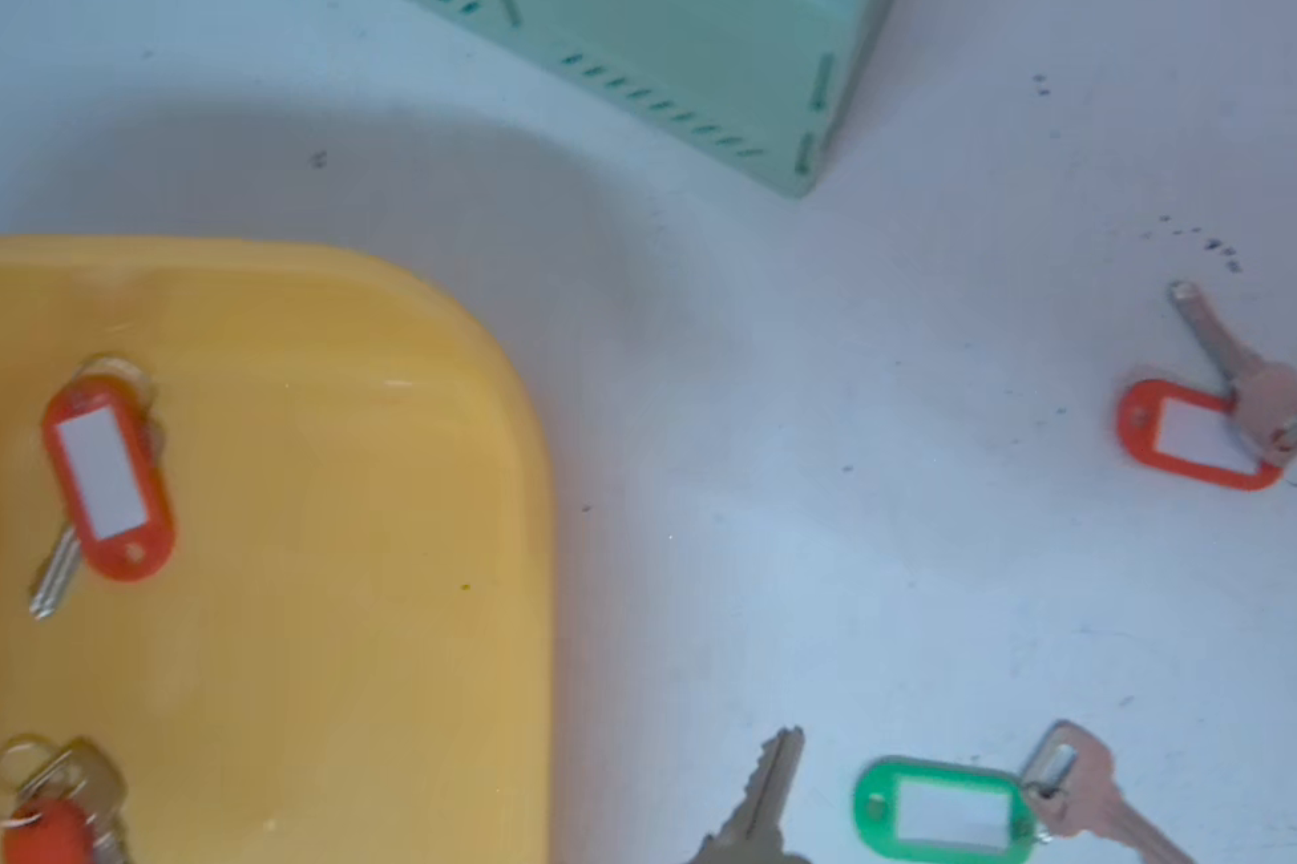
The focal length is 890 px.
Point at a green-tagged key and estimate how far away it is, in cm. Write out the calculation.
Location: (941, 814)
Opposite edges: (853, 802), (1036, 827)
Apparent span = √((1036 − 853)² + (827 − 802)²) = 185 px
Real span ≈ 4.9 cm
Distance = focal length × real span ÷ apparent span = 890 × 4.9 ÷ 185 = 23.6 cm
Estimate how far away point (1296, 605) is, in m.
0.243
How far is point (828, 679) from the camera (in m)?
0.238
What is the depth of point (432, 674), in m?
0.232
